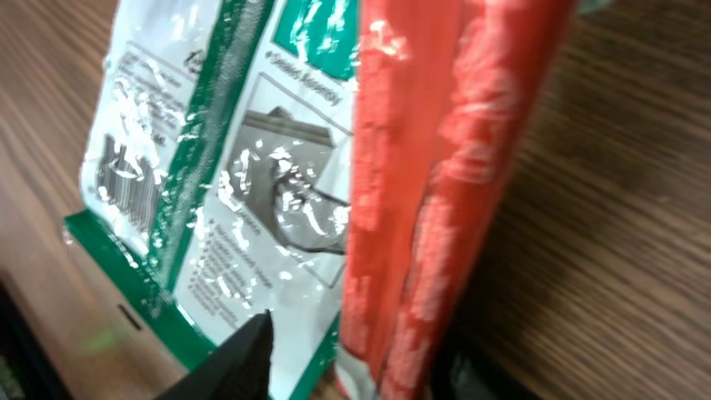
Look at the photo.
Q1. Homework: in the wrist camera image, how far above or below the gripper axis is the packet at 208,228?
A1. 1.2 cm up in the tool frame.

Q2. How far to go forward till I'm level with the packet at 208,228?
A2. Approx. 3.4 cm.

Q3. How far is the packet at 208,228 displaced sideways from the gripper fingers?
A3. My estimate is 4.9 cm left.

